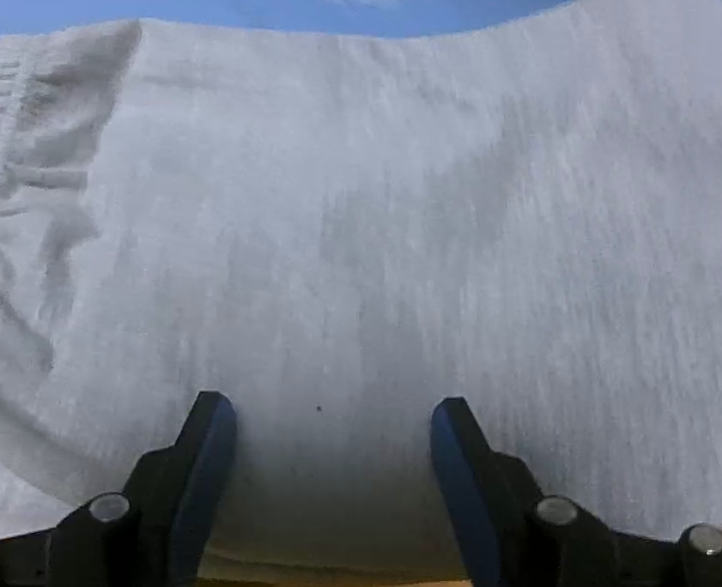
Query: Going by depth from the camera, is the point at 23,553 the nearer one relative to the point at 523,65?
Result: Yes.
Query: Can you tell how far the point at 210,37 is from the camera? [cm] Leave out the unit.
Result: 17.3
Query: Estimate, in the real 3D scene, the distance from the point at 118,422 to the point at 210,37. [cm] Leave out the unit.
Result: 13.9
Query: From this vantage point, how far off is the point at 118,422? [cm] Leave out the unit.
Result: 11.9
Query: Tell me the distance from the viewpoint to the point at 179,124. [cm] Leave out the unit.
Result: 15.7
Query: Let me check the distance from the point at 23,553 to the point at 419,87. [cm] Leave out the unit.
Result: 18.1
